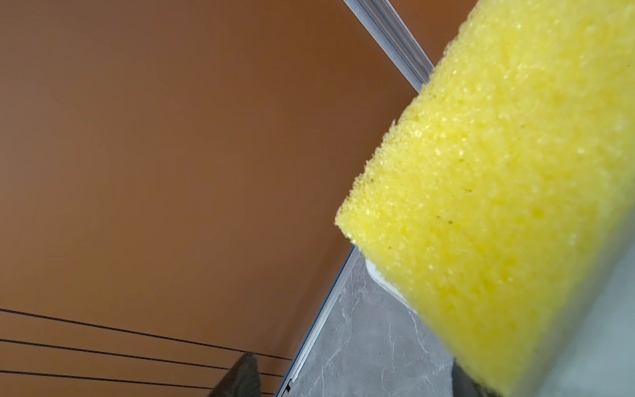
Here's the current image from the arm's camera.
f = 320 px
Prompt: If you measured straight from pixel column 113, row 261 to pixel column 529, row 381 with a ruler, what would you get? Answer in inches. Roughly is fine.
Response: approximately 21 inches

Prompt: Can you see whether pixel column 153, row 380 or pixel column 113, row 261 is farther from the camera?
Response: pixel column 153, row 380

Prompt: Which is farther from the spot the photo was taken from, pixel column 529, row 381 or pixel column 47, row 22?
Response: pixel column 47, row 22

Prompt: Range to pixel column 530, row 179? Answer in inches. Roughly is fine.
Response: approximately 3 inches

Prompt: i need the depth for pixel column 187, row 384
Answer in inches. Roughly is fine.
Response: approximately 23 inches

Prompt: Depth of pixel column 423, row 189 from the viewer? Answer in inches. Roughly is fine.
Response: approximately 3 inches

